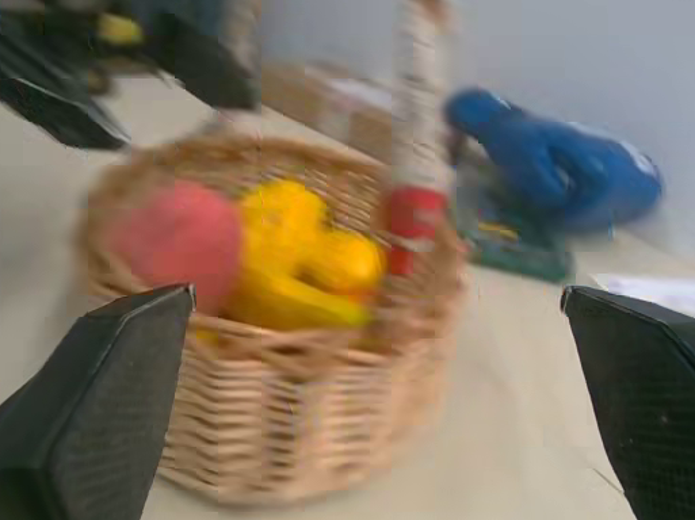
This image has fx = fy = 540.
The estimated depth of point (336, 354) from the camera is 19.3 centimeters.
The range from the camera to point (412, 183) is 18.2 centimeters.
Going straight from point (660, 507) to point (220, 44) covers 24.6 centimeters.
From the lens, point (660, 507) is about 7.1 centimeters away.
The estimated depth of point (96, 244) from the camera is 21.8 centimeters.
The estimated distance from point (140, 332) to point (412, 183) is 12.4 centimeters.
